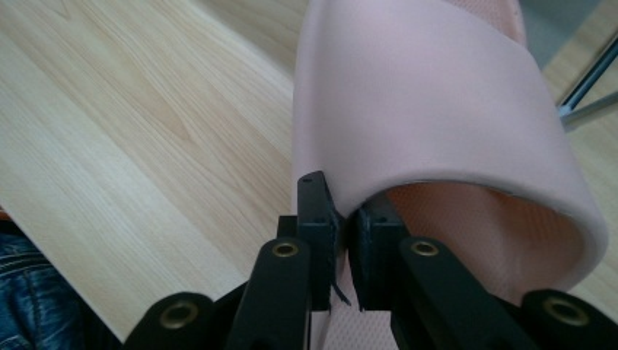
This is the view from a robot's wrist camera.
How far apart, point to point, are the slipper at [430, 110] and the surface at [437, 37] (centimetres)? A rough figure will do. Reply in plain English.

It's about 2 centimetres.

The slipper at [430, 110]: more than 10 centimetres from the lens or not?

No

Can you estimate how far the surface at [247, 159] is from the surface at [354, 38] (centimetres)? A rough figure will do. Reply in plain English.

approx 15 centimetres

